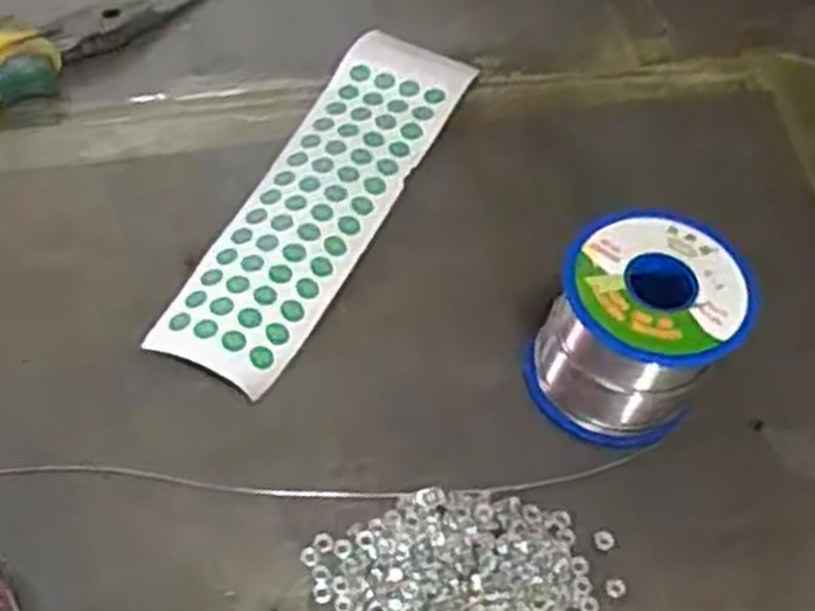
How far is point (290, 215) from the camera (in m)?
0.425
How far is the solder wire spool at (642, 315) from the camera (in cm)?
36.3
